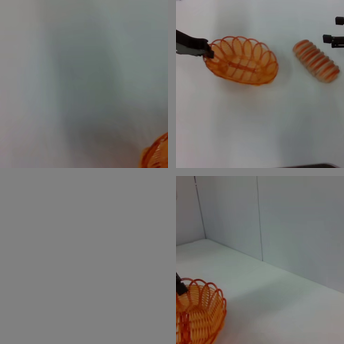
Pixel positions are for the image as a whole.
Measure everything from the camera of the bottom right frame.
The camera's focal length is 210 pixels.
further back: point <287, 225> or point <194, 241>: point <194, 241>
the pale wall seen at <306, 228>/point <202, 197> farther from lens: point <202, 197>
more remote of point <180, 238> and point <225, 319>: point <180, 238>
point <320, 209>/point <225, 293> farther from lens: point <225, 293>
